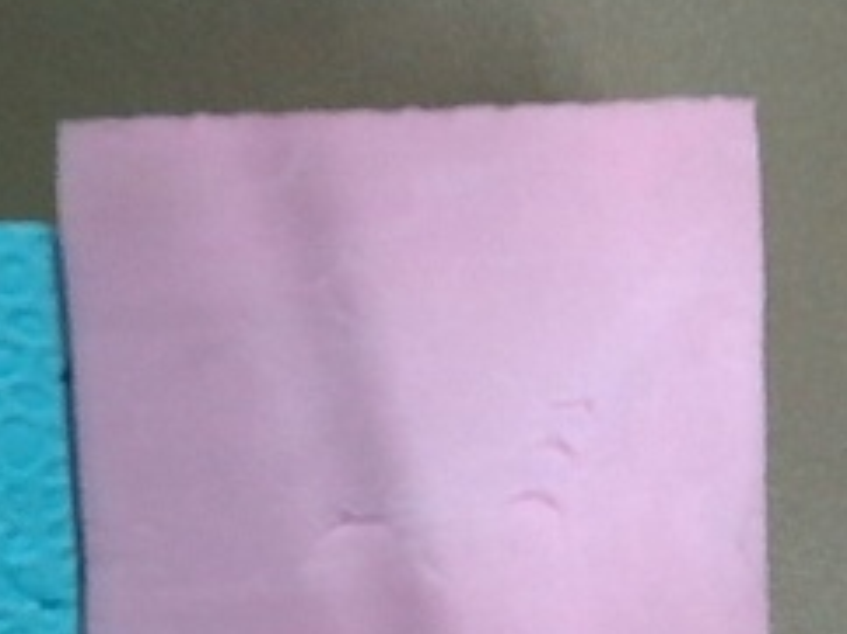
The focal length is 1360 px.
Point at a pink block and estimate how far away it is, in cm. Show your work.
Pixel: (418, 369)
Edges: (81, 489), (759, 465)
Apparent span = √((759 − 81)² + (489 − 465)²) = 678 px
Physical span ≈ 5.7 cm
Distance = focal length × physical span ÷ apparent span = 1360 × 5.7 ÷ 678 = 11.4 cm
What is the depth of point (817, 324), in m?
0.179
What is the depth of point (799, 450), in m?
0.180
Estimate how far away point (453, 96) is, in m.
0.174
